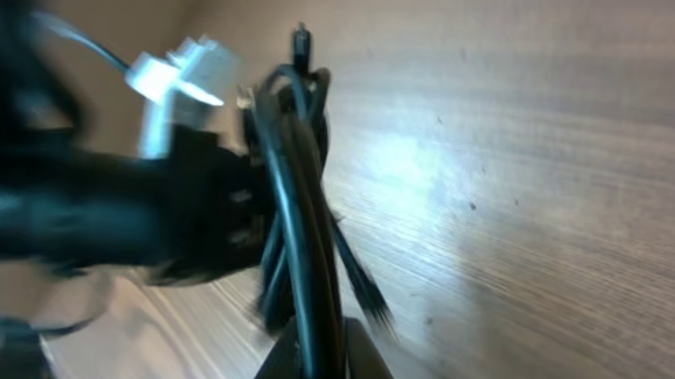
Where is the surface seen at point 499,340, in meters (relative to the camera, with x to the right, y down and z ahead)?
(0.119, 0.110, 0.331)

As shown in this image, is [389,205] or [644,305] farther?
[389,205]

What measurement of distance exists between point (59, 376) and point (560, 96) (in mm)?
791

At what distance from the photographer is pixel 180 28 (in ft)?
2.775

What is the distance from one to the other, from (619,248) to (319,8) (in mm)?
461

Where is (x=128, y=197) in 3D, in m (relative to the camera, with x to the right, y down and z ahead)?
(-0.095, 0.004, 0.199)

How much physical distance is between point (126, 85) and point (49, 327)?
0.449 metres

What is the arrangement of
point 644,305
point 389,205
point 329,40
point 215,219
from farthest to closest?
point 329,40, point 389,205, point 644,305, point 215,219

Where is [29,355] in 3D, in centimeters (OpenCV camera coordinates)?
(-151.6, 81.5, 216.4)

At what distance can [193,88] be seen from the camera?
0.753 feet

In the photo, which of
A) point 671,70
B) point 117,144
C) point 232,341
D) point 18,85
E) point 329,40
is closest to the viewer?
point 18,85

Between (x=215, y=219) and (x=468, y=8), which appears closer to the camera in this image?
(x=215, y=219)

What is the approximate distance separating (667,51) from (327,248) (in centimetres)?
36.2

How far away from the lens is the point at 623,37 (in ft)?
1.134

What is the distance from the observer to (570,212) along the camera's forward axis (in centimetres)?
32.9

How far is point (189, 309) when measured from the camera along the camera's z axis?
553mm

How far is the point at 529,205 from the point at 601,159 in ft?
0.199

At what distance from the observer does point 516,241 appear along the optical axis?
1.133ft

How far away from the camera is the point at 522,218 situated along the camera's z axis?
34.8 cm

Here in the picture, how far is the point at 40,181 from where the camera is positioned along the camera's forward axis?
0.609ft

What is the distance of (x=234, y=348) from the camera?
0.486 metres

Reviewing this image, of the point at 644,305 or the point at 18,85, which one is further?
the point at 644,305

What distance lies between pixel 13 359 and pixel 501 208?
255.9cm
